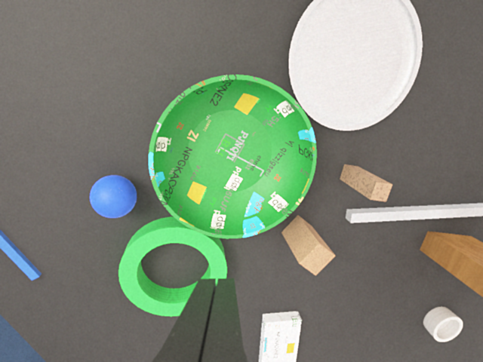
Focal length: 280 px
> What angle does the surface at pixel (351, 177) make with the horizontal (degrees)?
90°
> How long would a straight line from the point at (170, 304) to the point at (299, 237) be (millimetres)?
159 mm
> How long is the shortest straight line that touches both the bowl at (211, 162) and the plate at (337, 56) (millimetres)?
18 mm
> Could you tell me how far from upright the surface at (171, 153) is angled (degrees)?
48°
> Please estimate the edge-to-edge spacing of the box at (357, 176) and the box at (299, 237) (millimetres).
61 mm
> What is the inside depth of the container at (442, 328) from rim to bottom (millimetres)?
15 mm
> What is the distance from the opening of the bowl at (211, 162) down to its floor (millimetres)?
41 mm
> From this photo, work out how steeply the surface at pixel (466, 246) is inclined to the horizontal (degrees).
90°
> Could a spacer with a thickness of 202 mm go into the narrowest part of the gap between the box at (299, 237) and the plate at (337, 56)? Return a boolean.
false
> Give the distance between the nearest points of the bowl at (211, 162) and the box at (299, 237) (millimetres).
34 mm
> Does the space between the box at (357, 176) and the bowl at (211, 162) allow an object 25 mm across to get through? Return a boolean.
true
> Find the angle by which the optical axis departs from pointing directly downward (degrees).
21°
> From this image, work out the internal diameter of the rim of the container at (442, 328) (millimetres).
35 mm
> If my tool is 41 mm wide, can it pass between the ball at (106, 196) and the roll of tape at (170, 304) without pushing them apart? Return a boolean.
false
